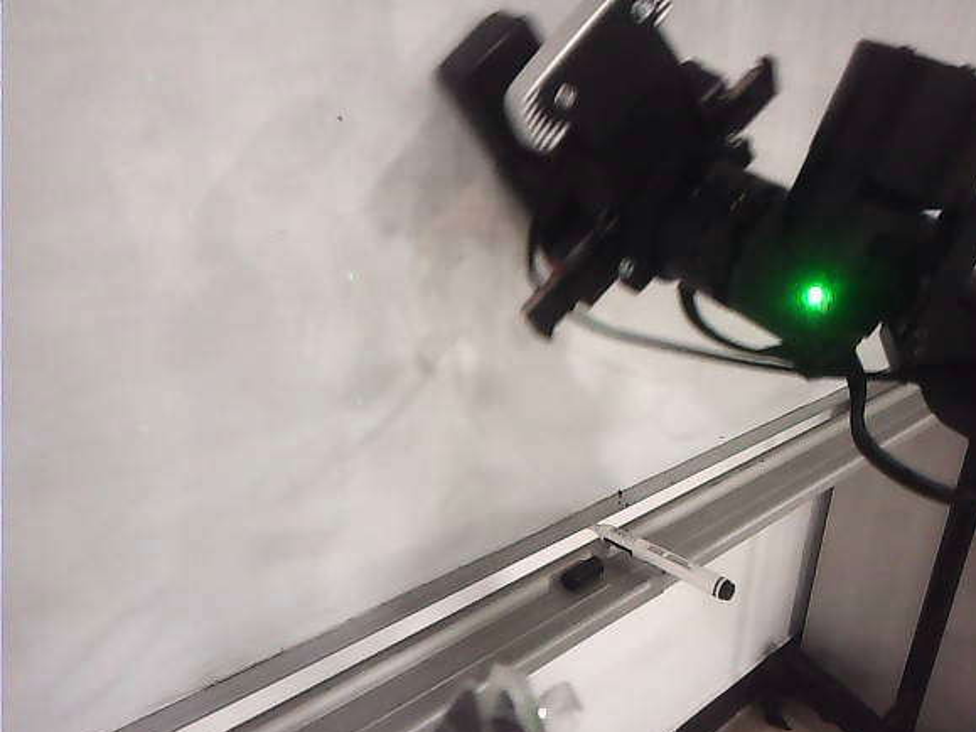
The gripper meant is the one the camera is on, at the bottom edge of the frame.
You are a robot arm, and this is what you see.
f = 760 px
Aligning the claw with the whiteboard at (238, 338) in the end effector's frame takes 140 millimetres to the left and 66 millimetres down.
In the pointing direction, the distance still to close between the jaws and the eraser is 324 millimetres.
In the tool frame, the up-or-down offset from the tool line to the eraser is 47 millimetres up.
